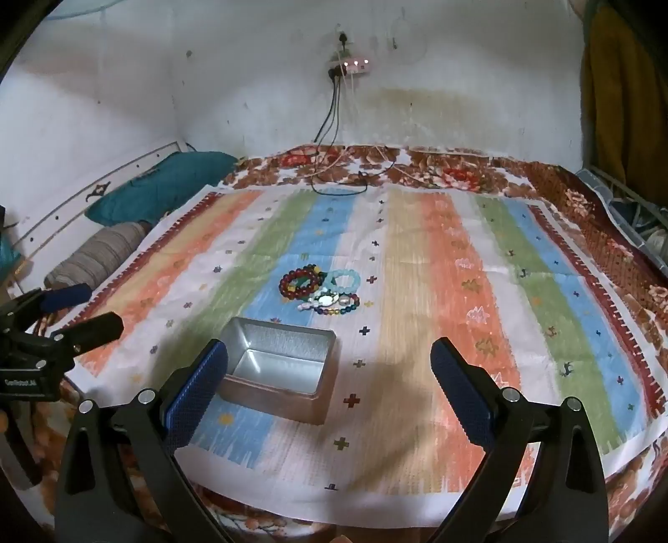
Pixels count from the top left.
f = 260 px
| the surface at (424, 291) observed depth | 17 inches |
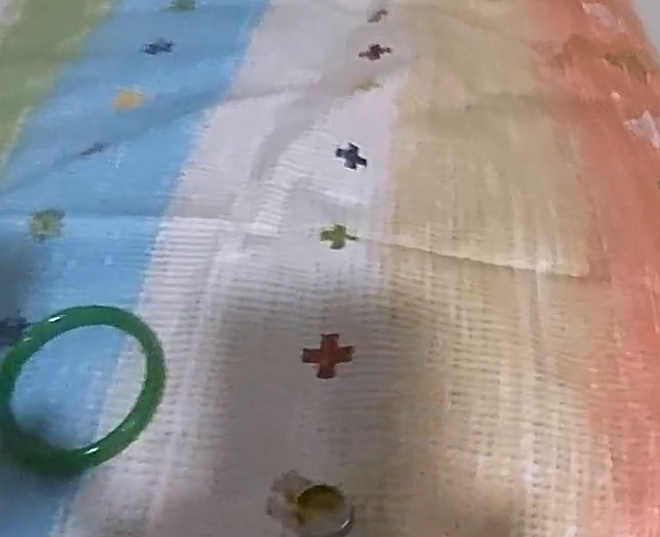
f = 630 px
| the surface at (278, 203) observed depth | 12 inches |
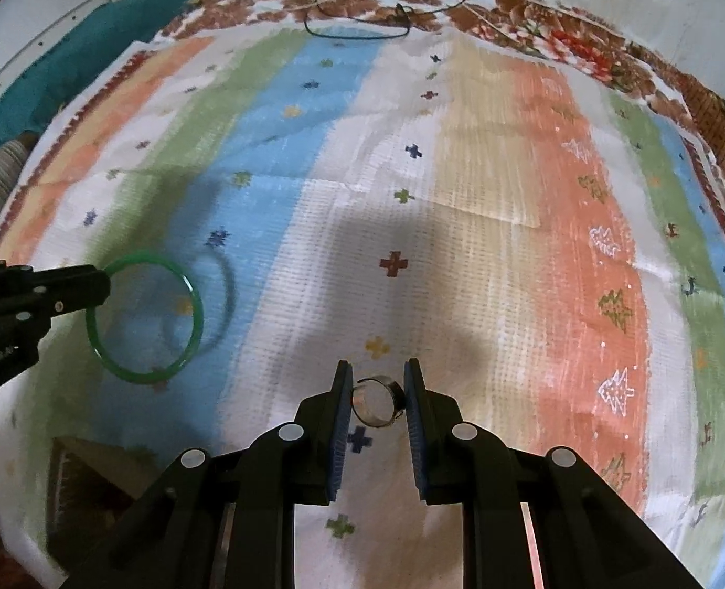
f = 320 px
| the surface at (329, 263) observed depth | 9 inches |
